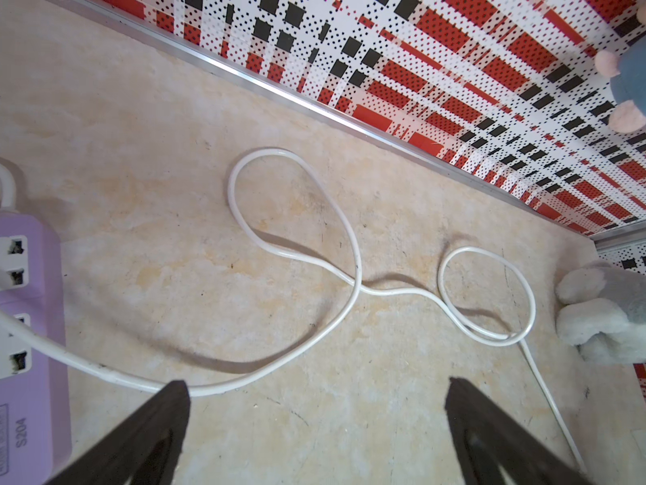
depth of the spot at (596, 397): 19 inches.
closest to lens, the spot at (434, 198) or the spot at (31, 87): The spot at (31, 87).
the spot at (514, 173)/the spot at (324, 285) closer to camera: The spot at (324, 285).
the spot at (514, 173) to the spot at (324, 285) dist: 19 inches.
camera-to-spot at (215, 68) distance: 13 inches.
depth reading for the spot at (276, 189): 12 inches.
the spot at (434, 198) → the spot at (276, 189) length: 10 inches.
